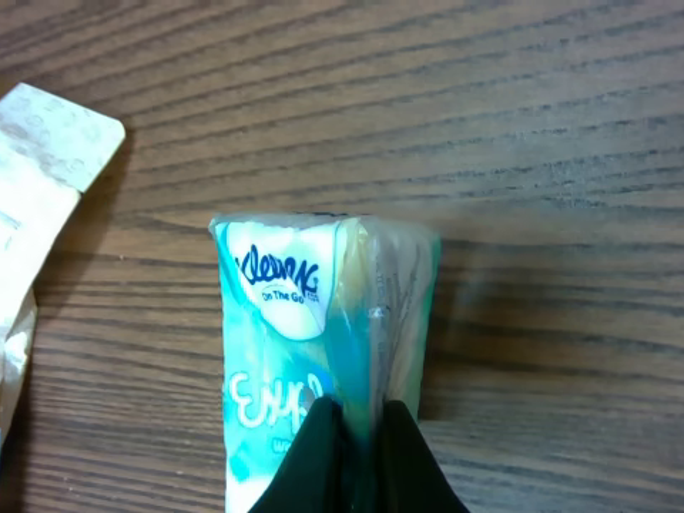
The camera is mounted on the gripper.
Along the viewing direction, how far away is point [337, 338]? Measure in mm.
90 mm.
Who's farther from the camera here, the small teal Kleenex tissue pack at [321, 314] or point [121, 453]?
Point [121, 453].
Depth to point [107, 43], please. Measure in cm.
16.8 cm.
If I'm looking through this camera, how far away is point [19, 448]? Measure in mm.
180 mm.
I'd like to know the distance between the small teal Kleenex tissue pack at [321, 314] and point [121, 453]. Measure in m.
0.117 m.
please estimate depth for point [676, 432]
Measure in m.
0.110 m.
